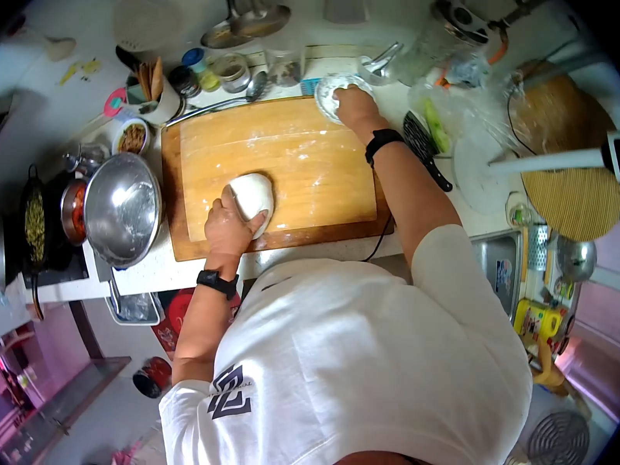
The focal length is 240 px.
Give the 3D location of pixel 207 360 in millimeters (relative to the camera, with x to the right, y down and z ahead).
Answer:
(-152, 190, 295)

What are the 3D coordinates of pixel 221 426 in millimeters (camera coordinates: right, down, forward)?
(-78, 174, 150)

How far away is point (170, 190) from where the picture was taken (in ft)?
1.760

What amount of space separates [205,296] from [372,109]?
1.490 feet

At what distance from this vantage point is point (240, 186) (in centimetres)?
47.2

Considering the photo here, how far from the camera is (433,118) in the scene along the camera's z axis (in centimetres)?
55.2

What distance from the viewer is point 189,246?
55.2cm

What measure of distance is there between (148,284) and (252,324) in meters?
0.527

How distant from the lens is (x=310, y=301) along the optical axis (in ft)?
0.819

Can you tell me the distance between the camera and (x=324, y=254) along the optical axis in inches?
23.75

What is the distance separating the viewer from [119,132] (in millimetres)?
477

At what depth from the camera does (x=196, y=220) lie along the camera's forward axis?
529 mm

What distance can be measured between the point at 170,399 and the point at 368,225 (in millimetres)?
538

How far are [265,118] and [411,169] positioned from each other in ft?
1.234

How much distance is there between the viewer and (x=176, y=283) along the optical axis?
58.8cm

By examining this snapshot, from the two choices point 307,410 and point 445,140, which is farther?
point 445,140

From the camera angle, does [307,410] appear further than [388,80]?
No

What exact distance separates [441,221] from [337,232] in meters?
0.310

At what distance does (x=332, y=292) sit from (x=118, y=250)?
2.065ft

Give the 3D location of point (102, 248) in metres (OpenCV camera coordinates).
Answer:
(-0.566, 0.033, 0.467)
